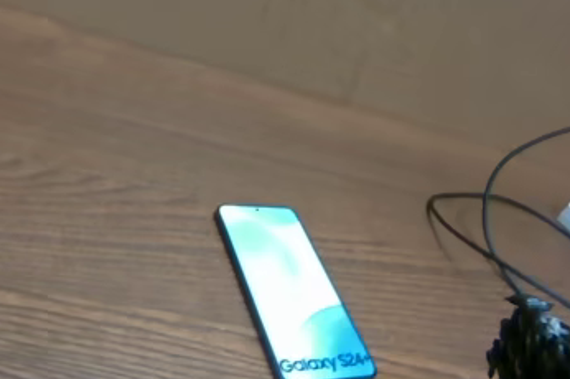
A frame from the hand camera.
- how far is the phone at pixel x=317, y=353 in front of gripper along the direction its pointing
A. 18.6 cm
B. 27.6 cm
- A
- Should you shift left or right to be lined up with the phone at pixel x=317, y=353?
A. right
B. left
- A
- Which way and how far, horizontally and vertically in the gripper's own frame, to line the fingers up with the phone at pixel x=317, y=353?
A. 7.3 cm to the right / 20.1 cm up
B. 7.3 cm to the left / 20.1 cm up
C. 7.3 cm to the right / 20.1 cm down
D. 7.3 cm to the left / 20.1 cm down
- C
